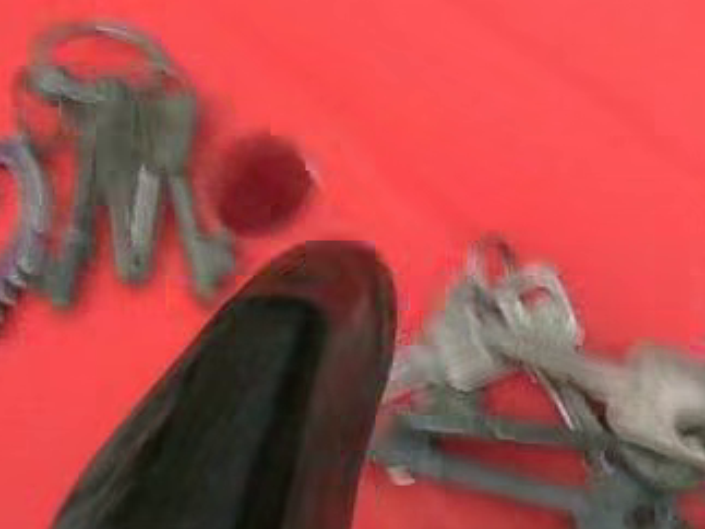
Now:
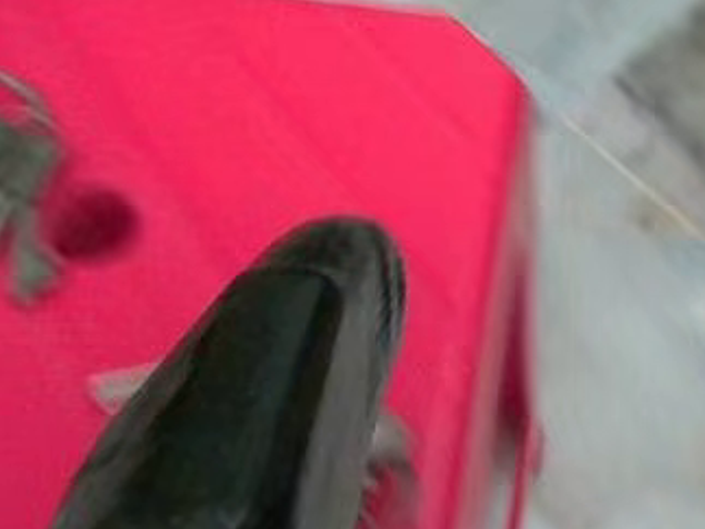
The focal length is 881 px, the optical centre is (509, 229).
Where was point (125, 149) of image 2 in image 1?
[269, 84]
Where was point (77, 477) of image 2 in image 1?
on the gripper
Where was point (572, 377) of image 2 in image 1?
out of view
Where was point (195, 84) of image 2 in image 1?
out of view
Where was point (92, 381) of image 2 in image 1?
hidden
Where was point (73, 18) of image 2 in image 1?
out of view
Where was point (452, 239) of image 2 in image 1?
[702, 112]
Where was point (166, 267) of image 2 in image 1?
[361, 223]
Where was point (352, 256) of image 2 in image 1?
on the gripper
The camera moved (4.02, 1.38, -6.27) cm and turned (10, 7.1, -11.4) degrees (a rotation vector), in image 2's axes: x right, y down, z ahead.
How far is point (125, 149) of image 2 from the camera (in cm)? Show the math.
Match in image 1: (269, 84)
Lens distortion: small
With the camera's turn undone = (269, 84) rotated by (-10, -7.1, 11.4) degrees = (173, 179)
Parallax in x = 173 - 125 = 48 px
Pixels from centre = 173 - 509 = -336 px
Depth = (focal length * move right - pixels from centre * move ahead) / parallax = (881 * 4.02 - (-336) * (-6.27)) / 48 = (3541.62 - 2106.72) / 48 = 1434.9 / 48 = 29.9 cm
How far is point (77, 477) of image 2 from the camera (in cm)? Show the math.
Match in image 1: it moves with the camera, so can't triangulate
Depth by eye ~ 6.2 cm
